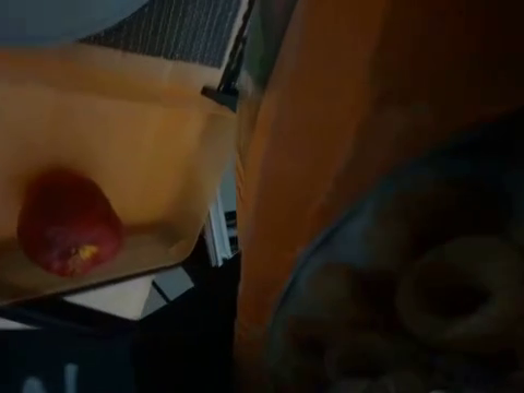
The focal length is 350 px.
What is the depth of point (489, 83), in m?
0.046
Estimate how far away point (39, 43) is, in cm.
23.4
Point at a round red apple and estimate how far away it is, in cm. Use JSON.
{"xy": [68, 227], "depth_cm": 26.6}
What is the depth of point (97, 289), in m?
0.434
